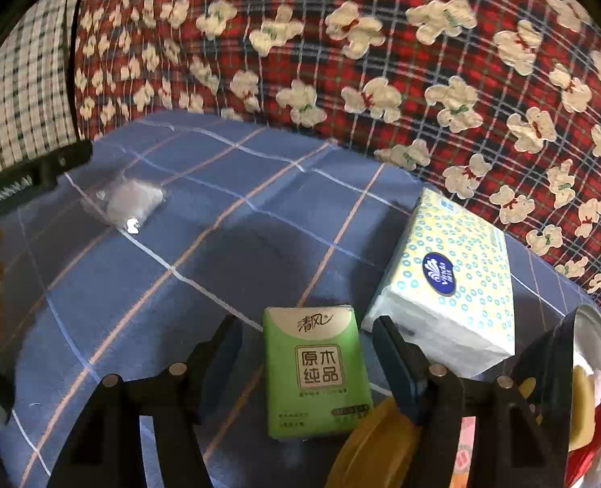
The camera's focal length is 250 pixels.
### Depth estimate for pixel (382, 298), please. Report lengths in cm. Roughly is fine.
About 12 centimetres from the camera.

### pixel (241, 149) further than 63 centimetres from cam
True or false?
False

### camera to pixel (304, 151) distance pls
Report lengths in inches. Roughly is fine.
Pixel (304, 151) sits about 12 inches away.

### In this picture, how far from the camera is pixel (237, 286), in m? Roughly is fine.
That's 0.16 metres.

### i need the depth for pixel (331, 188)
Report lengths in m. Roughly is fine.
About 0.26 metres from the camera.

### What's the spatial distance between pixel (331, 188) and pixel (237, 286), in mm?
Around 151 millimetres, point to point.

